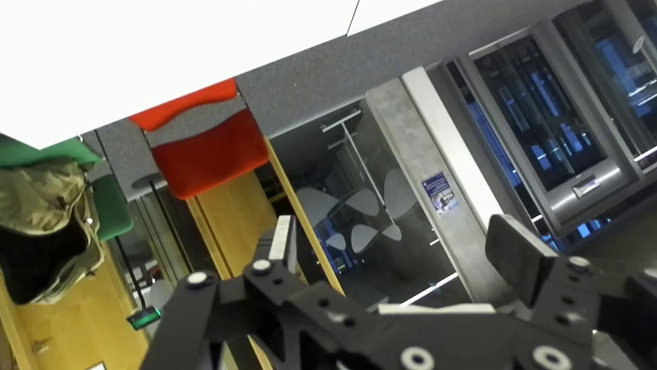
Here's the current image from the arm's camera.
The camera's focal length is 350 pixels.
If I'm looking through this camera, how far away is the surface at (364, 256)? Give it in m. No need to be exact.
Around 4.24 m
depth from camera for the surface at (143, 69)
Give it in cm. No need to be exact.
Around 66 cm
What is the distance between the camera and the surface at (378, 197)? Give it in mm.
Around 4017 mm
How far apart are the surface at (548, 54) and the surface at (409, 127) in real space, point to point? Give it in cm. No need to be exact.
Around 236 cm
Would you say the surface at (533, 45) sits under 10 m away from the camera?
Yes
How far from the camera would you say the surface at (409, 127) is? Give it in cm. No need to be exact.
Around 411 cm
